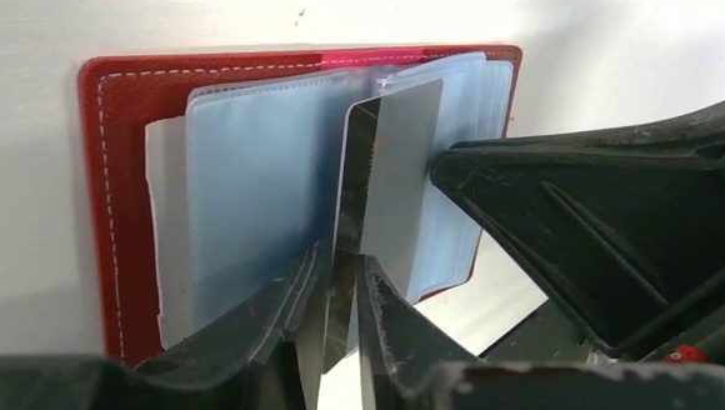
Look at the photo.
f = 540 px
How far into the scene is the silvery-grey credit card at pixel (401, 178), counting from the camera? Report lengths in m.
0.17 m
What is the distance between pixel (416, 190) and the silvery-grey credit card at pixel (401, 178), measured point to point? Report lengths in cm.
1 cm
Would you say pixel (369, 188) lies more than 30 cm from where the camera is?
nope
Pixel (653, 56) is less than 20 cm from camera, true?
nope
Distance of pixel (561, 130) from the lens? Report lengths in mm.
271 mm
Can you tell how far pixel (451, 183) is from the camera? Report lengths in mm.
178 mm
